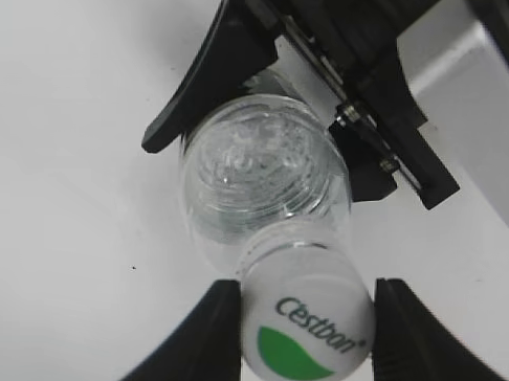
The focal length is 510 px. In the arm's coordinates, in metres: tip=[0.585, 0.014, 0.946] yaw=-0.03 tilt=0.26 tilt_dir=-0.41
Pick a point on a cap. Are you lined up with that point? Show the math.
Cap: at (306, 331)
Spot straight below the gripper: (309, 319)
Gap right in the picture ≈ -0.002 m
Gap up in the picture ≈ -0.001 m
Picture right, in the arm's axes = (cos(yaw), sin(yaw)) = (cos(-0.03), sin(-0.03)) = (1.000, -0.030)
Picture up, in the arm's axes = (-sin(yaw), cos(yaw)) = (0.030, 1.000)
Move = gap right × picture right + gap up × picture up = -0.002 × (1.000, -0.030) + (-0.001) × (0.030, 1.000) = (-0.002, -0.001) m
Target = tip + move = (0.585, 0.014) + (-0.002, -0.001) = (0.583, 0.013) m
Length of the move = √((-0.002)² + (-0.001)²) = 0.002 m
Lined up (within 0.02 m)? 0.002 < 0.02, so yes
